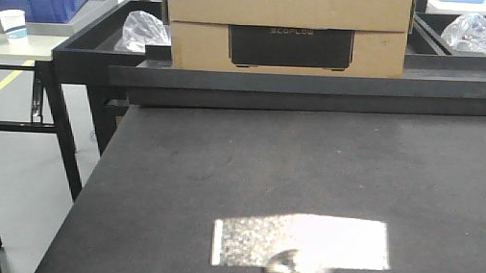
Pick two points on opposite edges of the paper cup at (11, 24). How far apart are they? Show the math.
True span ≈ 8.2 cm
Edges: (10, 10), (14, 42)
Span in pixels = √((14 − 10)² + (42 − 10)²) = 32 px
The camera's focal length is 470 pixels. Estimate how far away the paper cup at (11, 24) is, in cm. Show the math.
Depth = focal length × true span ÷ span in pixels = 470 × 8.2 ÷ 32 = 120.4 cm
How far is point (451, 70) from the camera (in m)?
1.101
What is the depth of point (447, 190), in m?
0.736
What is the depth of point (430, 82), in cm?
92.4
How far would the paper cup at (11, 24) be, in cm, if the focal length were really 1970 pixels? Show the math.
Depth = focal length × true span ÷ span in pixels = 1970 × 8.2 ÷ 32 = 504.8 cm
